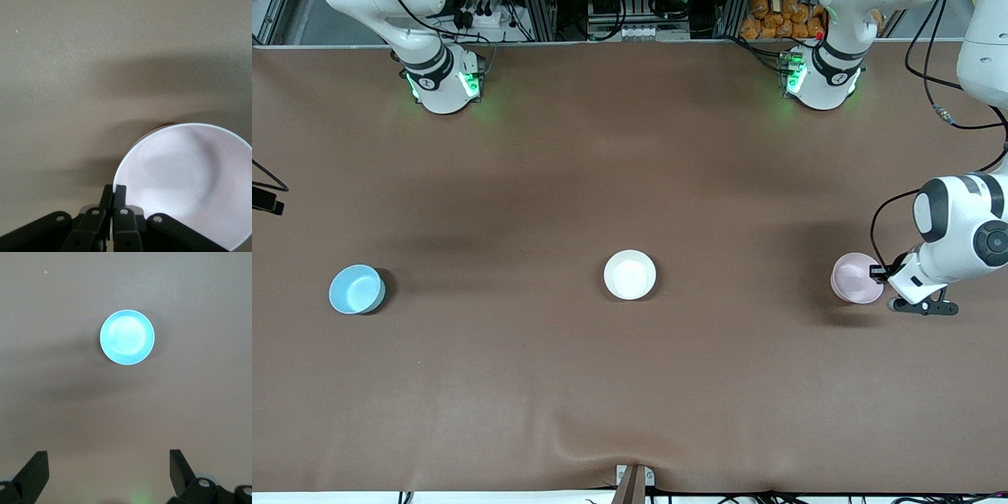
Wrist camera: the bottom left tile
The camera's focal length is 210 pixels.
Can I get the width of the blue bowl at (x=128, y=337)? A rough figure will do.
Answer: About 0.12m
